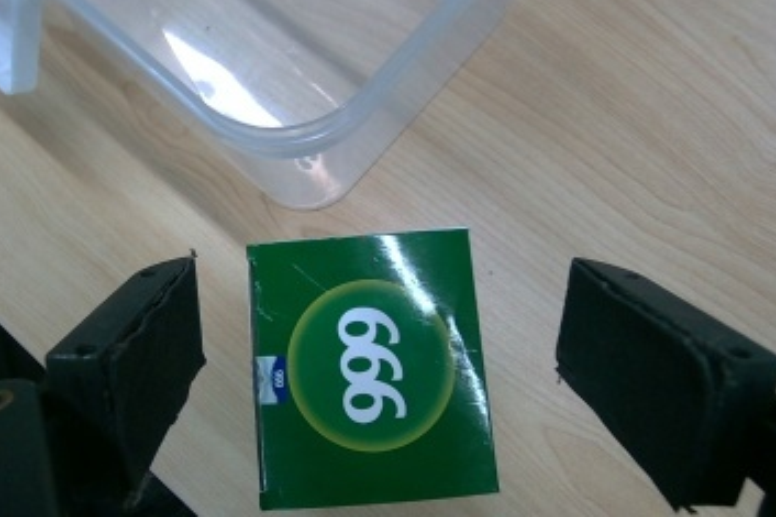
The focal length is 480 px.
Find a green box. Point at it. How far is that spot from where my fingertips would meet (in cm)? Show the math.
Where the fingertips would meet: at (375, 289), depth ≈ 11.2 cm
Green box: at (372, 390), depth ≈ 14.8 cm
Ahead = object depth − fingertip depth = 14.8 − 11.2 = 3.6 cm
Right of the fingertips ≈ 0.2 cm
Down from the fingertips ≈ 3.4 cm
Total distance = √(ahead² + right² + down²) = √(3.6² + 0.2² + 3.4²) = 5.0 cm
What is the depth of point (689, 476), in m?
0.067
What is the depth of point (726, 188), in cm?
23.6
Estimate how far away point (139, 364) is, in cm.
7.2
